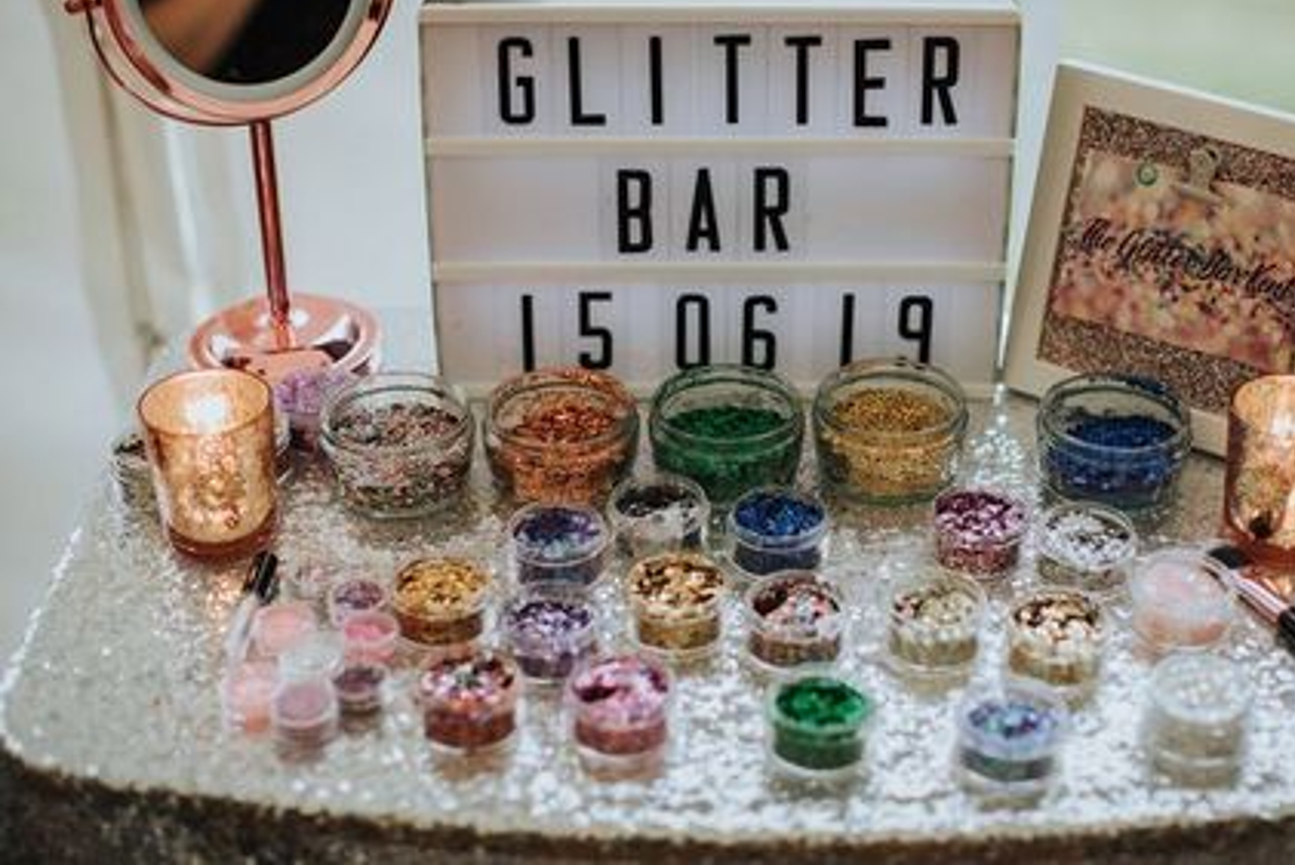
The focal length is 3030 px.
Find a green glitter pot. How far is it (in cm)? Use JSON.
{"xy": [727, 429], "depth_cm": 144.4}
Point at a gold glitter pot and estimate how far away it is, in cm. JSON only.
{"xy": [887, 432], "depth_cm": 142.4}
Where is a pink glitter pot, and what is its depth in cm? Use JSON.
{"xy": [619, 712], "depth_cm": 127.2}
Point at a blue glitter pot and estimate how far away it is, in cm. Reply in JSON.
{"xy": [1111, 441], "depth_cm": 143.3}
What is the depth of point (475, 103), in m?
1.447
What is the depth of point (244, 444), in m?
1.380
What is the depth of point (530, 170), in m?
1.462
